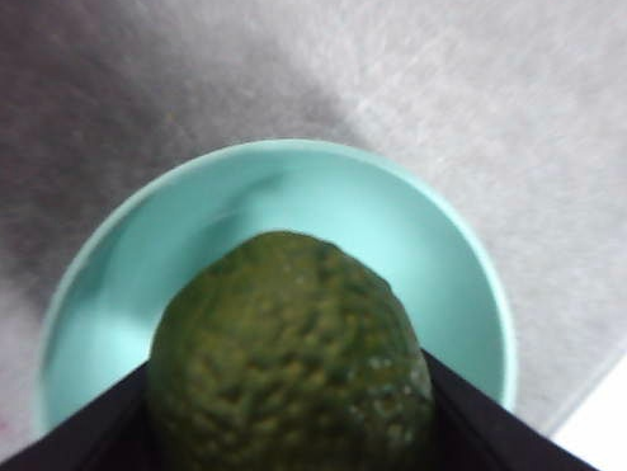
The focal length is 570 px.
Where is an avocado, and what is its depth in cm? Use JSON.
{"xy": [290, 391], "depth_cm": 8.1}
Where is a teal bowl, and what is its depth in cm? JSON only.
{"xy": [347, 196], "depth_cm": 17.1}
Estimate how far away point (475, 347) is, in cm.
16.4
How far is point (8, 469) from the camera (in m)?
0.079
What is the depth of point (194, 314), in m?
0.094
